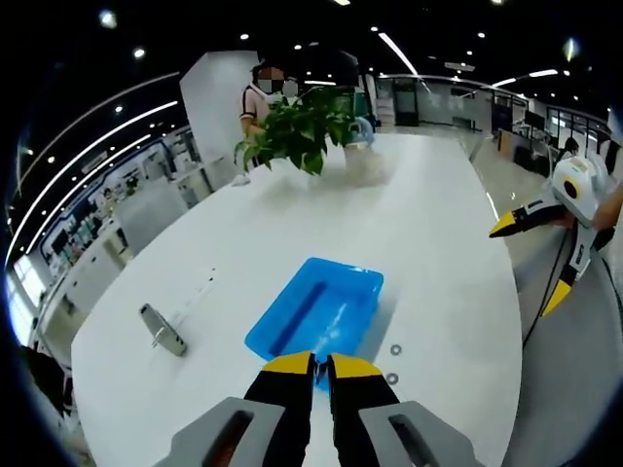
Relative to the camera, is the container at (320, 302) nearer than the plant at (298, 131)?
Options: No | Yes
Yes
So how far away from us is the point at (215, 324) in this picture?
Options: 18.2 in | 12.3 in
12.3 in
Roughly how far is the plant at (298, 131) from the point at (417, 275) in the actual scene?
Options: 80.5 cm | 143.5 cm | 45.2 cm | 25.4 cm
45.2 cm
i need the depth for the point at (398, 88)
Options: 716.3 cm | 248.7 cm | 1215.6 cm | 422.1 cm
422.1 cm
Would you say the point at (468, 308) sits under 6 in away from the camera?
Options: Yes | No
No
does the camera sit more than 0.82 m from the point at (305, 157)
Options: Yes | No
No
